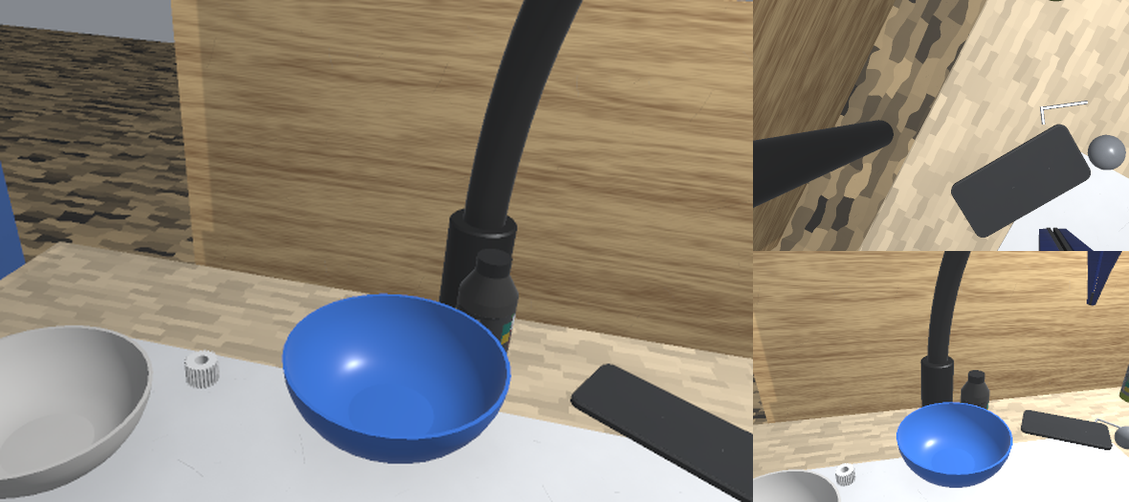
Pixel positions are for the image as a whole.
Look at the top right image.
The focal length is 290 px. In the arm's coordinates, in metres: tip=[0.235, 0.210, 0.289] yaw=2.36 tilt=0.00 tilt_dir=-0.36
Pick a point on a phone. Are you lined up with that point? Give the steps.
Phone: pixel (1021, 181)
Where the gripper would land: (1003, 150)
Offset right in the picture ≈ 0.020 m
Offset up in the picture ≈ -0.035 m
Picture right, in the arm's axes = (cos(yaw), sin(yaw)) = (cos(2.36), sin(2.36)) = (-0.710, 0.704)
Picture up, in the arm's axes = (-sin(yaw), cos(yaw)) = (-0.704, -0.710)
Move = offset right * picture right + offset up * picture up = 0.020 * (-0.710, 0.704) + (-0.035) * (-0.704, -0.710) = (0.010, 0.039) m
New position = tip + move = (0.235, 0.210) + (0.010, 0.039) = (0.245, 0.249) m
Distance to move = sqrt(0.010^2 + 0.039^2) = 0.040 m
Lined up (within 0.02 m)? 0.040 >= 0.02, so no
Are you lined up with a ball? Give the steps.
Ball: pixel (1106, 153)
Where the gripper would land: (1003, 150)
Offset right in the picture ≈ 0.106 m
Offset up in the picture ≈ 0.002 m
Picture right, in the arm's axes = (cos(yaw), sin(yaw)) = (cos(2.36), sin(2.36)) = (-0.710, 0.704)
Picture up, in the arm's axes = (-sin(yaw), cos(yaw)) = (-0.704, -0.710)
Move = offset right * picture right + offset up * picture up = 0.106 * (-0.710, 0.704) + 0.002 * (-0.704, -0.710) = (-0.077, 0.073) m
New position = tip + move = (0.235, 0.210) + (-0.077, 0.073) = (0.158, 0.283) m
Distance to move = sqrt((-0.077)^2 + 0.073^2) = 0.106 m
Lined up (within 0.02 m)? 0.106 >= 0.02, so no
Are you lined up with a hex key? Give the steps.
Hex key: pixel (1058, 106)
Where the gripper would land: (1003, 150)
Offset right in the picture ≈ 0.064 m
Offset up in the picture ≈ 0.052 m
Picture right, in the arm's axes = (cos(yaw), sin(yaw)) = (cos(2.36), sin(2.36)) = (-0.710, 0.704)
Picture up, in the arm's axes = (-sin(yaw), cos(yaw)) = (-0.704, -0.710)
Move = offset right * picture right + offset up * picture up = 0.064 * (-0.710, 0.704) + 0.052 * (-0.704, -0.710) = (-0.082, 0.008) m
New position = tip + move = (0.235, 0.210) + (-0.082, 0.008) = (0.153, 0.218) m
Distance to move = sqrt((-0.082)^2 + 0.008^2) = 0.082 m
Lined up (within 0.02 m)? 0.082 >= 0.02, so no
